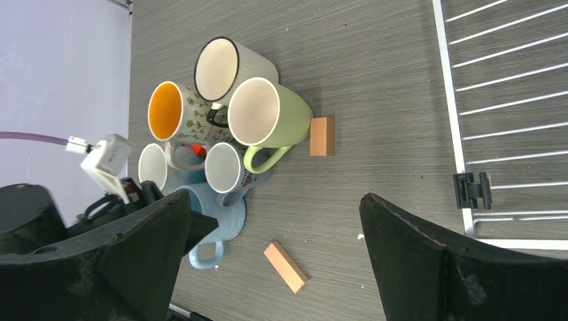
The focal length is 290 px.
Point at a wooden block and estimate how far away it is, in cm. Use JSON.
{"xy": [278, 257], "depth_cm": 42.2}
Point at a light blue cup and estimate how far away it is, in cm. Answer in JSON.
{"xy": [230, 215], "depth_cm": 44.9}
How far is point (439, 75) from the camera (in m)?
0.320
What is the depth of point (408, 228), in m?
0.096
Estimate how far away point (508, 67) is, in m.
0.284
